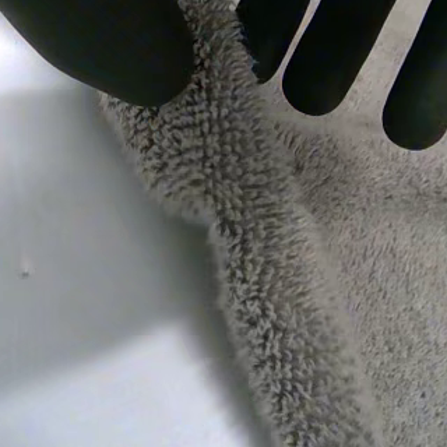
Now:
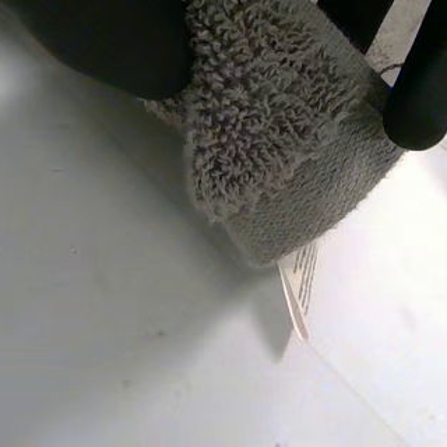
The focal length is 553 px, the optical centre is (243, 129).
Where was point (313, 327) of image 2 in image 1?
out of view
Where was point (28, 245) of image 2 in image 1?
out of view
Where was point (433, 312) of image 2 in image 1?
out of view
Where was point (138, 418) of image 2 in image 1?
out of view
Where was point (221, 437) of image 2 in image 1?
out of view
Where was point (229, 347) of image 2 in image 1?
out of view
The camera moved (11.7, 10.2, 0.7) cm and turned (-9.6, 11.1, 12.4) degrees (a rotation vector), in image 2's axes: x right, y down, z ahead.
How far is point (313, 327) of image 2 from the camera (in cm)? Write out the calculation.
In image 1: out of view, so can't triangulate
Depth by eye ≈ 16.7 cm
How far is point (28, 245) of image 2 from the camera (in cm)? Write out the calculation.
In image 1: out of view, so can't triangulate
Depth by eye ≈ 13.4 cm
